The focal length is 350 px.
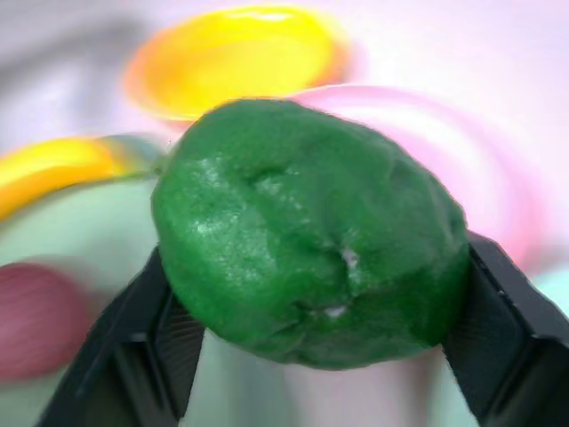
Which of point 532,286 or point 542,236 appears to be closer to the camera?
point 532,286

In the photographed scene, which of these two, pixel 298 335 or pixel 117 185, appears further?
pixel 117 185

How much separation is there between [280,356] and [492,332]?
0.040 metres

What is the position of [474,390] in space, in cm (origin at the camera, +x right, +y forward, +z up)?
(3.9, 6.9, -3.5)

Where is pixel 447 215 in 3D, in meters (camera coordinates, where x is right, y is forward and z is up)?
(0.034, 0.071, -0.001)

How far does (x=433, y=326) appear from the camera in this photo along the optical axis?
6.9cm

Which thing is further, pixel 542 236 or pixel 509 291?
pixel 542 236

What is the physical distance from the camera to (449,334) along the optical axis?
0.252 feet

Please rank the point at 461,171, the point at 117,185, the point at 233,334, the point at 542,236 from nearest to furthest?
the point at 233,334 → the point at 542,236 → the point at 461,171 → the point at 117,185

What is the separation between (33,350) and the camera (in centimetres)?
14.7

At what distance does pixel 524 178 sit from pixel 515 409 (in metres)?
0.182

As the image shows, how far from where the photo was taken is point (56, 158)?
0.245 m

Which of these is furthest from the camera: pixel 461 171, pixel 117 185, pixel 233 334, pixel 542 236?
pixel 117 185

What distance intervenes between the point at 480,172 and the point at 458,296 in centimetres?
17.5

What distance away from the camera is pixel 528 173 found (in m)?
0.206

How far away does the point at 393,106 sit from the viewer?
0.866 feet

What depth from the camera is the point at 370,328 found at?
64 millimetres

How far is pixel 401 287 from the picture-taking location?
0.061 metres

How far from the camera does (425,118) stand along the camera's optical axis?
25.2cm

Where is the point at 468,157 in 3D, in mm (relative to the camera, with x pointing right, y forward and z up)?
(123, 225, 36)

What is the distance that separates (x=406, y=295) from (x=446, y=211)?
2.1 cm
